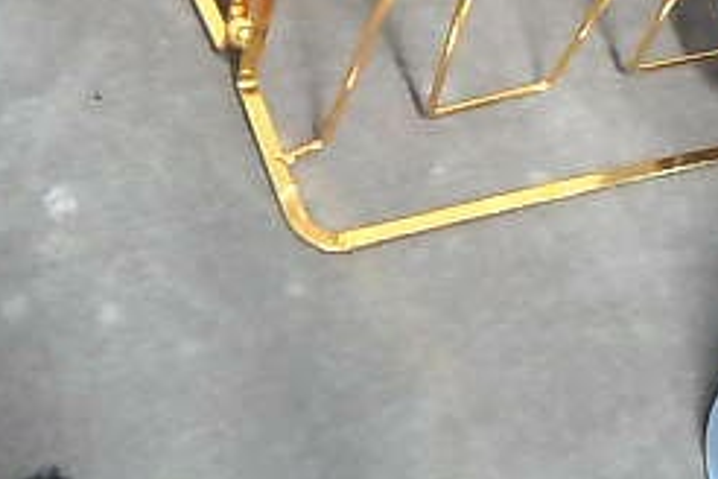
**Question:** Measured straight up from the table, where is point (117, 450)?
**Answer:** ~0.0in

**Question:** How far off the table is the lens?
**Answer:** ~13.3in

